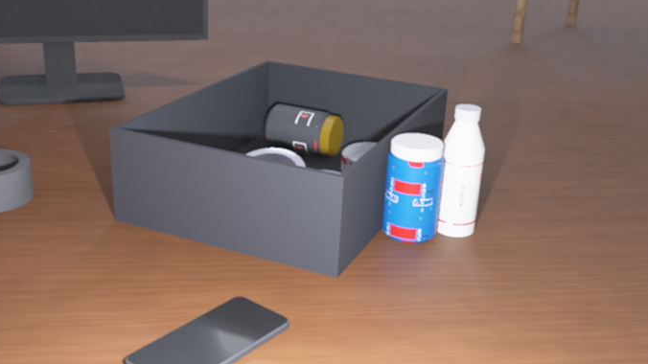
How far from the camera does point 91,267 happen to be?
0.871 m

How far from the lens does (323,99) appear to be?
125.2 cm

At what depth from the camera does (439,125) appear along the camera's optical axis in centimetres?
116.6

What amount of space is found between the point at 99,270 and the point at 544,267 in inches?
19.91

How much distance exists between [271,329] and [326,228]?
5.73 inches

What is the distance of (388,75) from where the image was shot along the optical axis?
1701mm

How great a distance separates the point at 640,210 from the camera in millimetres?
1091

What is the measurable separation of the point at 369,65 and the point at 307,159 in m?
0.624

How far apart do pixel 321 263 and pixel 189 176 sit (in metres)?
0.184

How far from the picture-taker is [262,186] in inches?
34.48

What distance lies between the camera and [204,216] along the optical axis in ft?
3.030

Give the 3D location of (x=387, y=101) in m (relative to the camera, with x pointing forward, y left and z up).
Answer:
(1.209, -0.097, 0.123)

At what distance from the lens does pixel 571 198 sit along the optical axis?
111.7 centimetres

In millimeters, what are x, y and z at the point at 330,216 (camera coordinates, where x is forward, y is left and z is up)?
(853, -7, -38)

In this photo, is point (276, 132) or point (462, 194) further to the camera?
point (276, 132)
